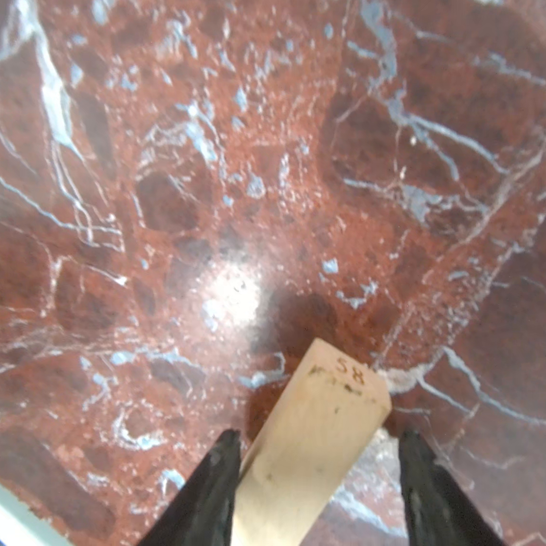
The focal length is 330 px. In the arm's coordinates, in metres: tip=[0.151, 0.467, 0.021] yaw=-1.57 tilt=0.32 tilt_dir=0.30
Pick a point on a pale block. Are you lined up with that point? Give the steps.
Pale block: pixel (311, 444)
Where the gripper would land: (311, 445)
Error right in the picture ≈ 0.001 m
Error up in the picture ≈ 0.009 m
Picture right, in the arm's axes = (cos(yaw), sin(yaw)) = (cos(-1.57), sin(-1.57)) = (0.001, -1.000)
Picture up, in the arm's axes = (-sin(yaw), cos(yaw)) = (1.000, 0.001)
Move = error right × picture right + error up × picture up = 0.001 × (0.001, -1.000) + 0.009 × (1.000, 0.001) = (0.009, -0.001) m
Target = tip + move = (0.151, 0.467) + (0.009, -0.001) = (0.160, 0.466) m
Distance to move = √(0.009² + (-0.001)²) = 0.009 m
Lined up (within 0.02 m)? 0.009 < 0.02, so yes
